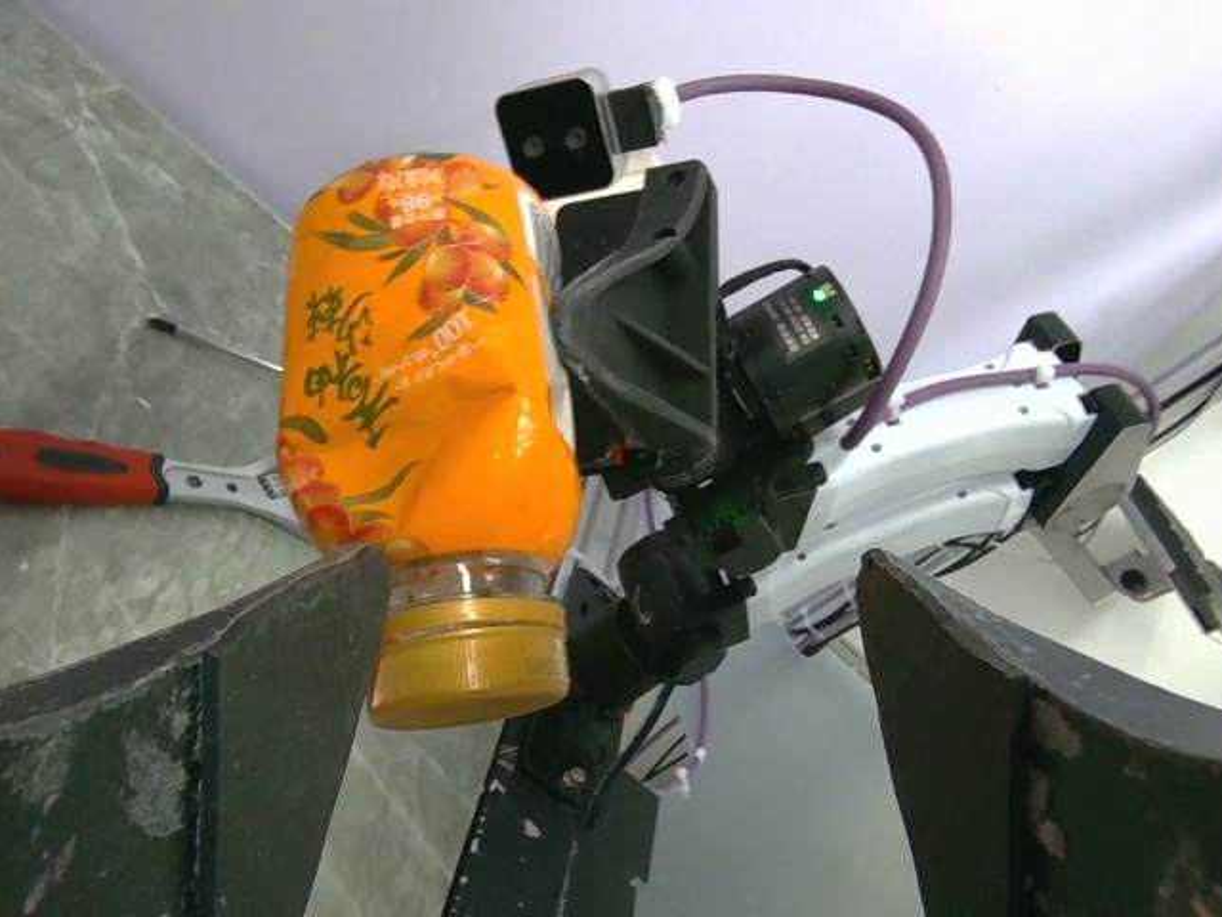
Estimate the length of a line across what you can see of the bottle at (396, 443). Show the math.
Physical span ≈ 5.7 cm
Edges: (280, 454), (569, 427)
Span in the image = √((569 - 280)² + (454 - 427)²) = 290 px
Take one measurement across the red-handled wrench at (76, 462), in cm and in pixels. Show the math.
Physical span ≈ 3.3 cm
Edges: (72, 504), (79, 439)
Span in the image = √((79 - 72)² + (504 - 439)²) = 65 px
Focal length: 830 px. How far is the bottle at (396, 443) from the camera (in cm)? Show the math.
Depth = focal length × physical span / span in the image = 830 × 5.7 / 290 = 16.3 cm
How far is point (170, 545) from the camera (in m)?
0.42
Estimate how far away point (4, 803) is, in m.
0.06
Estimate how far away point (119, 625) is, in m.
0.38
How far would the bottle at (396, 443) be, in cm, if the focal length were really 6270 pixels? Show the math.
Depth = focal length × physical span / span in the image = 6270 × 5.7 / 290 = 123.2 cm
